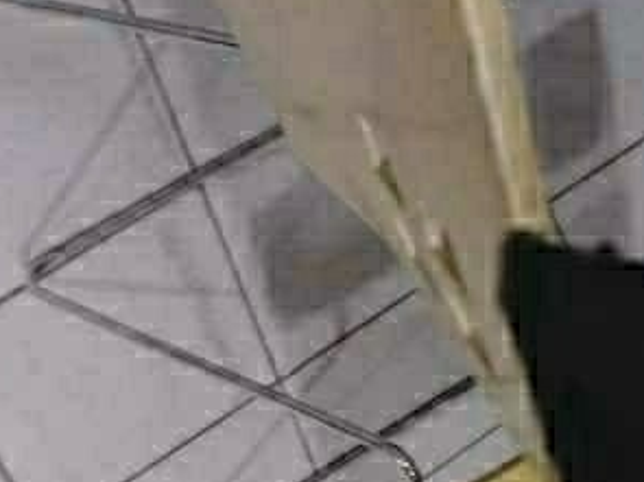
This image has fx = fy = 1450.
Q1. Is the spot at pixel (x=577, y=75) more than 0.61 meters from where the picture was taken?
A1. yes

Q2. What is the distance between the camera and the spot at pixel (x=164, y=145)? Use a full sentence.
A2. From the lens, the spot at pixel (x=164, y=145) is about 1.22 meters away.

Q3. Report the depth value at the spot at pixel (x=22, y=103). Use a full sentence.
A3. Measured from the camera, the spot at pixel (x=22, y=103) is 1.14 meters away.

